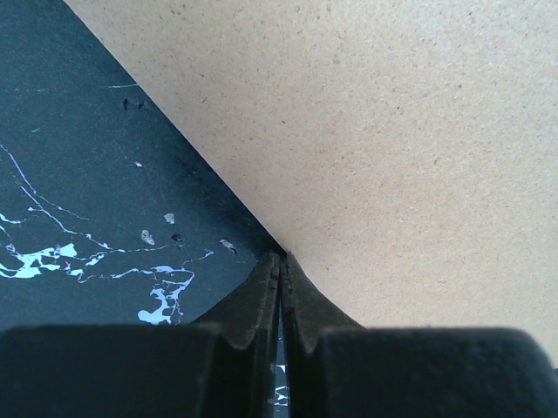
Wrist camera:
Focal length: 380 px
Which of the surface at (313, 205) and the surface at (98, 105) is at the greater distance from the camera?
The surface at (313, 205), I'd say.
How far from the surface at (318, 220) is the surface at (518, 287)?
~113 mm
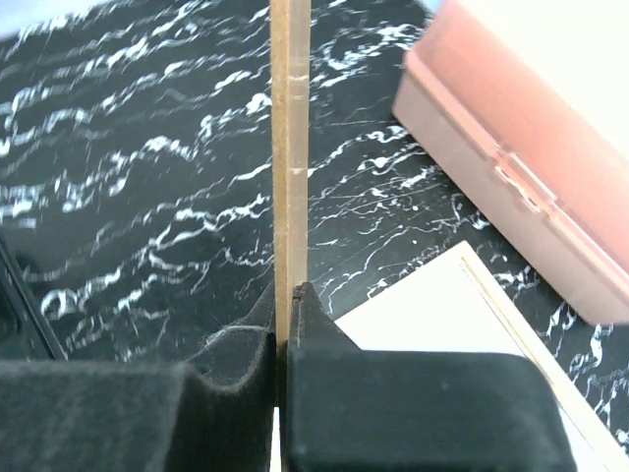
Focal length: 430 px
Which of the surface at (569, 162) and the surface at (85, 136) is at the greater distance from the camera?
The surface at (85, 136), I'd say.
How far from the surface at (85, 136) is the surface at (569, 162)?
~562 mm
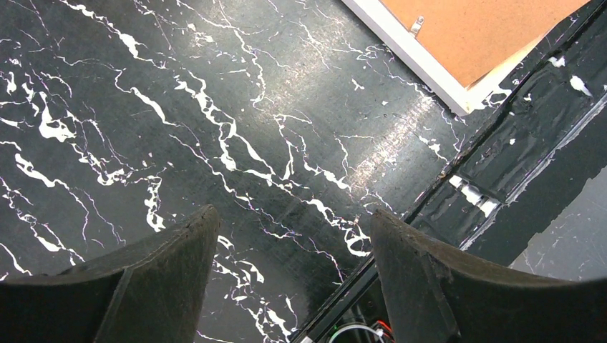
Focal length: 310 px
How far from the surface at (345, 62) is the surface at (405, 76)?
~66 mm
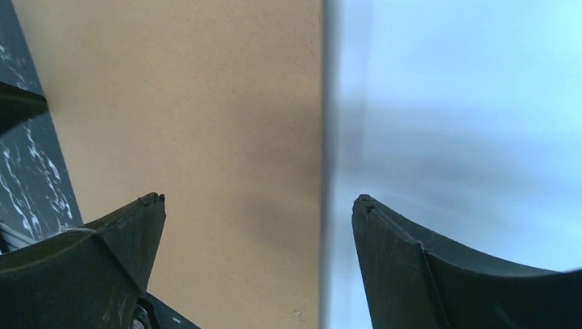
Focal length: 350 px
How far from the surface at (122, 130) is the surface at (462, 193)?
~237 mm
